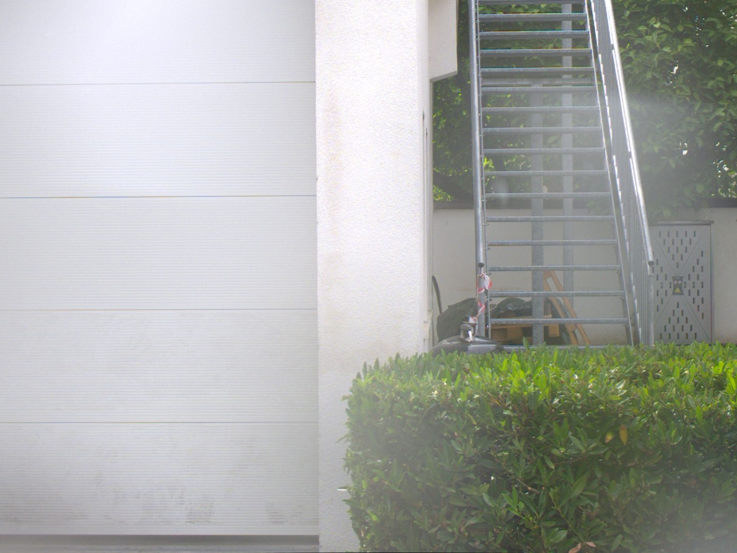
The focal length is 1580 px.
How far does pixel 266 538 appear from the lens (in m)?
8.57

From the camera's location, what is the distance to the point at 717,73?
61.2 feet

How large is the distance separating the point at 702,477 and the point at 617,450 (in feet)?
1.05

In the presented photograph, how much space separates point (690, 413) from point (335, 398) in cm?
245

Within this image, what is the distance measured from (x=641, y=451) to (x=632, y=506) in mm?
202

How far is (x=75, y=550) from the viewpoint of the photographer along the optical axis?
8.63 m

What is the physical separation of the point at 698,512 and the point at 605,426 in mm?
544

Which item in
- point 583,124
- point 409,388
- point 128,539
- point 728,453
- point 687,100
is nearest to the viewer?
point 728,453

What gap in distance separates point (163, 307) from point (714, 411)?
3609 mm

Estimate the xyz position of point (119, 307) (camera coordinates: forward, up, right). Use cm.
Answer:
(856, -17, -135)

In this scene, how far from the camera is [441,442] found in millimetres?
5876

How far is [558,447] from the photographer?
5.84m

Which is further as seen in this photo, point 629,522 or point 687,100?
point 687,100

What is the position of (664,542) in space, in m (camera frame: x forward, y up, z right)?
(5.76, -0.96, 1.08)

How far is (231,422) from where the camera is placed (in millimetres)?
8601

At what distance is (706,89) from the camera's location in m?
18.6

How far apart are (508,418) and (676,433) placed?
622 mm

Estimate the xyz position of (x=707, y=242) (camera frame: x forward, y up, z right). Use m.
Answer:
(18.28, 0.40, 3.93)

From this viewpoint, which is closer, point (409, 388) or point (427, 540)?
point (427, 540)

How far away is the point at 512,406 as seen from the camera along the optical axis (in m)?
5.80

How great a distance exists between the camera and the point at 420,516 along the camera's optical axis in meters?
6.10

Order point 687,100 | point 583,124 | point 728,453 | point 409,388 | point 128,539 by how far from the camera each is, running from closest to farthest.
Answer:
point 728,453 → point 409,388 → point 128,539 → point 583,124 → point 687,100
